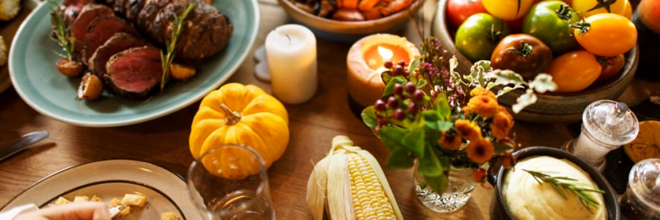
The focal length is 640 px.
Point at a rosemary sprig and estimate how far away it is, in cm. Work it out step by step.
Location: (568, 188)
Edge pixels: (523, 169), (600, 204)
Apparent size = √((600 - 523)² + (204 - 169)²) = 85 px
Actual size ≈ 7.5 cm
Depth = focal length · actual size / apparent size = 640 · 7.5 / 85 = 56.5 cm
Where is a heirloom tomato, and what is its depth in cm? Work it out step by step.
Location: (606, 34)
Edge pixels: (574, 33), (636, 36)
Apparent size = √((636 - 574)² + (36 - 33)²) = 62 px
Actual size ≈ 6.5 cm
Depth = focal length · actual size / apparent size = 640 · 6.5 / 62 = 67.1 cm
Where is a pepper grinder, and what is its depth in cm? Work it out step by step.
Location: (603, 131)
Edge pixels: (578, 156), (627, 108)
Apparent size = √((627 - 578)² + (156 - 108)²) = 69 px
Actual size ≈ 6.9 cm
Depth = focal length · actual size / apparent size = 640 · 6.9 / 69 = 64.0 cm
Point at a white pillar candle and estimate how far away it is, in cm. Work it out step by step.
Location: (292, 63)
Edge pixels: (288, 24), (296, 103)
Apparent size = √((296 - 288)² + (103 - 24)²) = 79 px
Actual size ≈ 9.3 cm
Depth = focal length · actual size / apparent size = 640 · 9.3 / 79 = 75.3 cm
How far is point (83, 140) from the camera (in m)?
0.76
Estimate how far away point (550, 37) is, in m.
0.70
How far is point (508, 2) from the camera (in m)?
0.71
